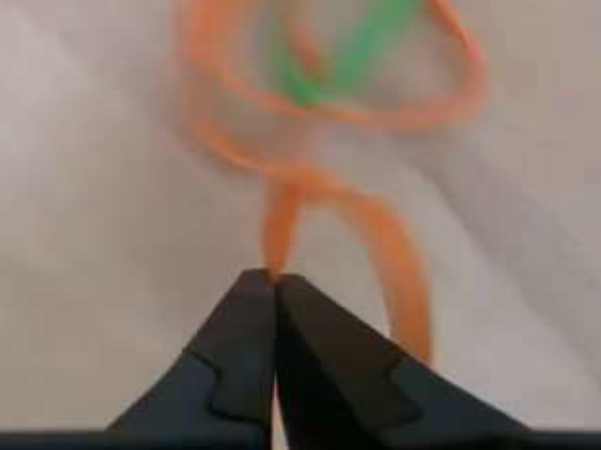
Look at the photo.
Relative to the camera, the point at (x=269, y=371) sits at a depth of 73 mm.
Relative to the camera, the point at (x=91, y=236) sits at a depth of 144 mm.
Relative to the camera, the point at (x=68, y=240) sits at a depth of 143 mm.
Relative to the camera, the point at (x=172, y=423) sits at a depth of 59 mm.
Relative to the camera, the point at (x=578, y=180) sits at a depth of 162 mm.
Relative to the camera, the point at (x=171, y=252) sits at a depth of 147 mm.
